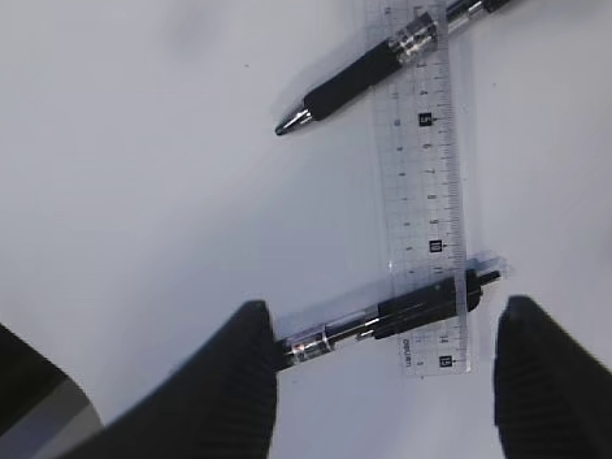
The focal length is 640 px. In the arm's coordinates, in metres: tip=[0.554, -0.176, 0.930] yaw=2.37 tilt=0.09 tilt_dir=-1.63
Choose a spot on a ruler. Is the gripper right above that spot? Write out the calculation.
Ruler: pixel (413, 104)
Spot straight below the gripper: (395, 134)
Gap right in the image ≈ 0.006 m
Gap up in the image ≈ 0.011 m
Image right, in the arm's axes = (cos(yaw), sin(yaw)) = (cos(2.37), sin(2.37)) = (-0.717, 0.697)
Image up, in the arm's axes = (-sin(yaw), cos(yaw)) = (-0.697, -0.717)
Move = gap right × image right + gap up × image up = 0.006 × (-0.717, 0.697) + 0.011 × (-0.697, -0.717) = (-0.012, -0.004) m
Target = tip + move = (0.554, -0.176) + (-0.012, -0.004) = (0.542, -0.180) m
Length of the move = √((-0.012)² + (-0.004)²) = 0.013 m
Lined up (within 0.02 m)? 0.013 < 0.02, so yes
